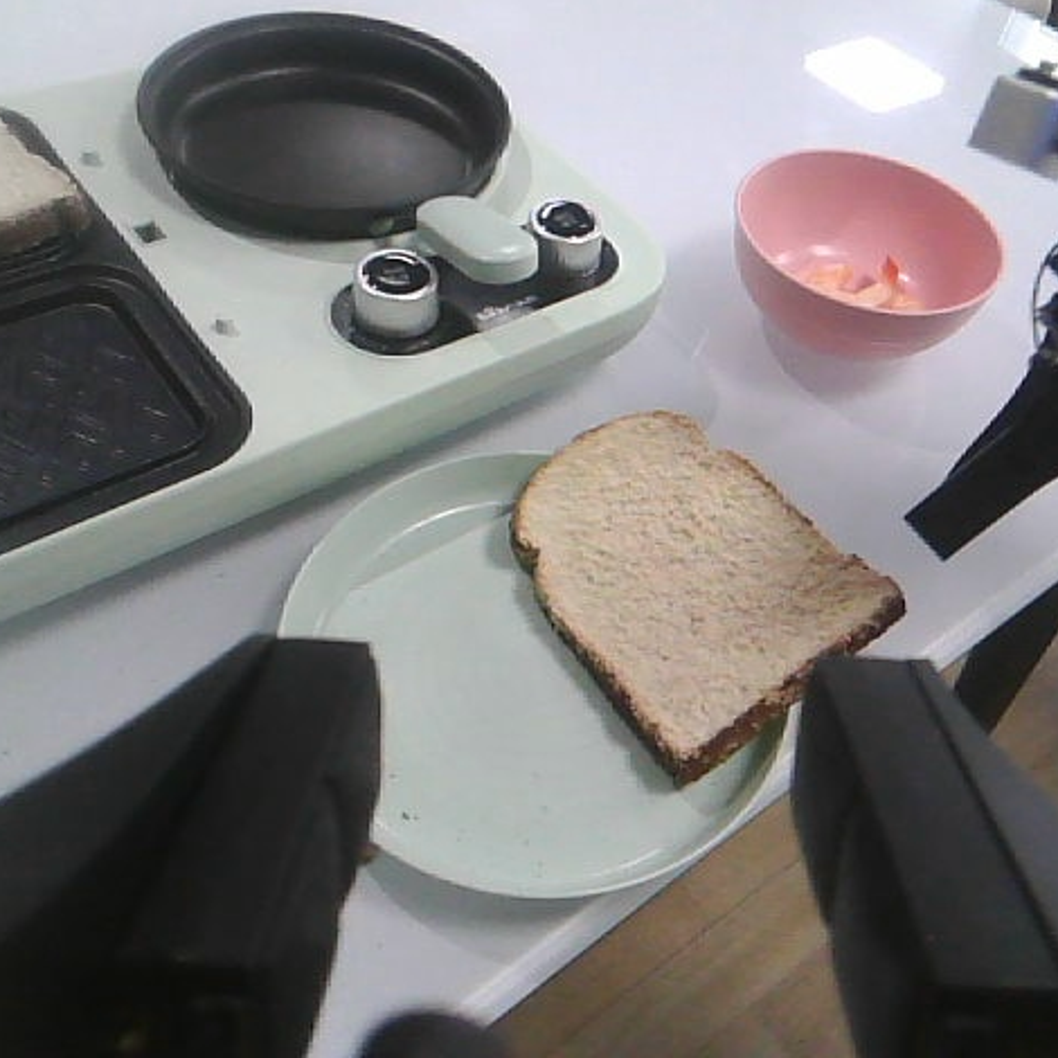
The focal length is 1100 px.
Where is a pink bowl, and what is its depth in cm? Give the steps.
Position in the image: (818, 208)
Edge pixels: (737, 254), (1000, 254)
Size in the image = 1000 - 737 = 263 px
Physical size ≈ 13.6 cm
Depth = focal length · physical size / size in the image = 1100 · 13.6 / 263 = 56.9 cm
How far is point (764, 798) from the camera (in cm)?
39.2
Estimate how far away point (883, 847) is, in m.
0.085
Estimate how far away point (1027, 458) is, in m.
0.364
